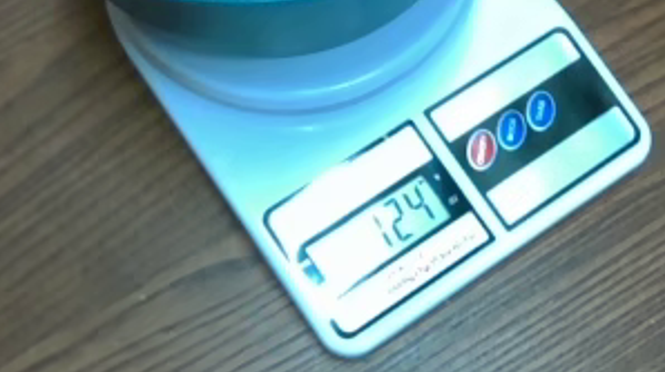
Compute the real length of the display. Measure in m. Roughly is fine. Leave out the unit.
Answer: 0.05
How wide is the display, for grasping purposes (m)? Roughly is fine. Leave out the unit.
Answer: 0.02
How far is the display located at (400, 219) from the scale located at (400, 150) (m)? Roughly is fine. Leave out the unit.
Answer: 0.03
